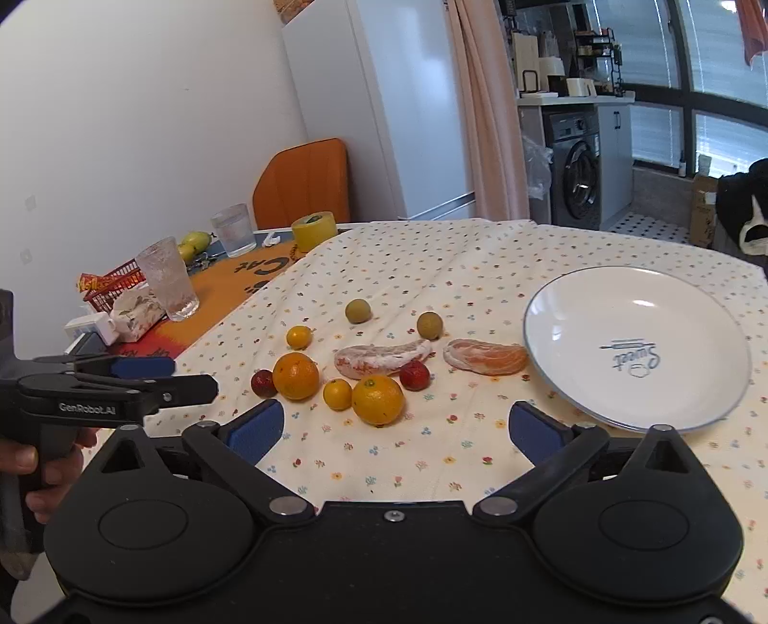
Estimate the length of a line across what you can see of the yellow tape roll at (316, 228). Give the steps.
Real span ≈ 7.8 cm
Edge pixels: (295, 239), (335, 223)
Apparent span = √((335 − 295)² + (239 − 223)²) = 43 px
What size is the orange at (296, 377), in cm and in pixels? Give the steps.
Real span ≈ 4.2 cm
Edge pixels: (296, 353), (296, 400)
Apparent span = 400 − 353 = 47 px
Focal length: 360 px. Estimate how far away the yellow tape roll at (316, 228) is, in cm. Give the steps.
Distance from the camera = focal length × real span ÷ apparent span = 360 × 7.8 ÷ 43 = 65.3 cm
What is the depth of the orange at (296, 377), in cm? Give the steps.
Distance from the camera = focal length × real span ÷ apparent span = 360 × 4.2 ÷ 47 = 32.2 cm
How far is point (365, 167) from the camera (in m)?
1.106
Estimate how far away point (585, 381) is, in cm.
24.8
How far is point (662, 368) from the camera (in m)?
0.234
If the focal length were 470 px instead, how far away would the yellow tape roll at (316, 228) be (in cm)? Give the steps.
Distance from the camera = focal length × real span ÷ apparent span = 470 × 7.8 ÷ 43 = 85.3 cm
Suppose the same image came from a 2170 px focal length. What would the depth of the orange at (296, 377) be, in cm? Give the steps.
Distance from the camera = focal length × real span ÷ apparent span = 2170 × 4.2 ÷ 47 = 193.9 cm
